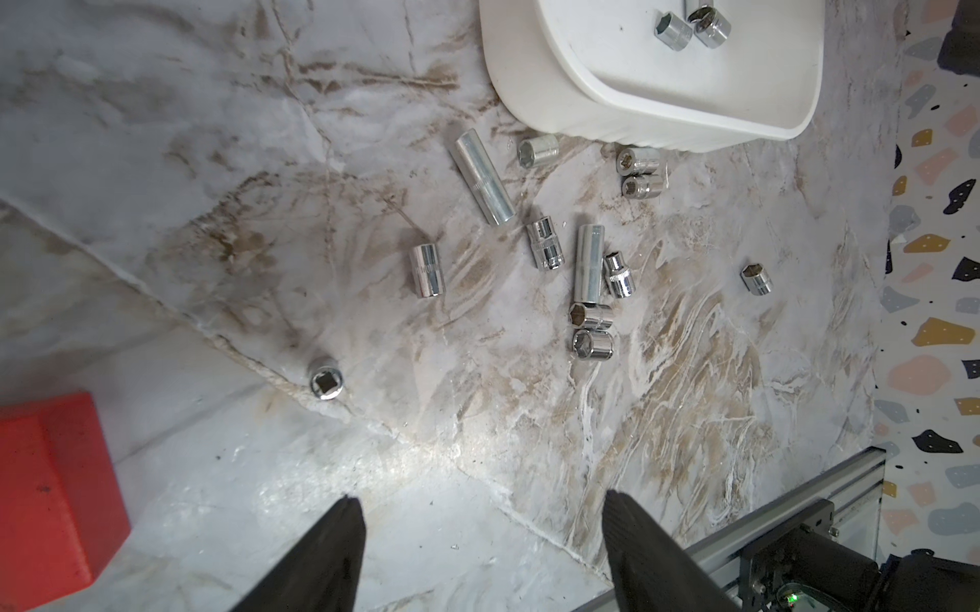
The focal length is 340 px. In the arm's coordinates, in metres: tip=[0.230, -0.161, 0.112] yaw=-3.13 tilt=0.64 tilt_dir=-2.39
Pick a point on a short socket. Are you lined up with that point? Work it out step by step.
Short socket: at (326, 377)
Going straight down, the gripper lands at: (394, 410)
Offset right in the image: about -0.034 m
Offset up in the image: about 0.024 m
Image right, in the arm's axes = (cos(yaw), sin(yaw)) = (cos(-3.13), sin(-3.13)) = (-1.000, -0.012)
Image up, in the arm's axes = (-sin(yaw), cos(yaw)) = (0.012, -1.000)
Move = offset right * image right + offset up * image up = -0.034 * (-1.000, -0.012) + 0.024 * (0.012, -1.000) = (0.034, -0.024) m
Target = tip + move = (0.230, -0.161) + (0.034, -0.024) = (0.264, -0.185) m
Length of the move = sqrt(0.034^2 + (-0.024)^2) = 0.042 m
Lined up (within 0.02 m)? 0.042 >= 0.02, so no
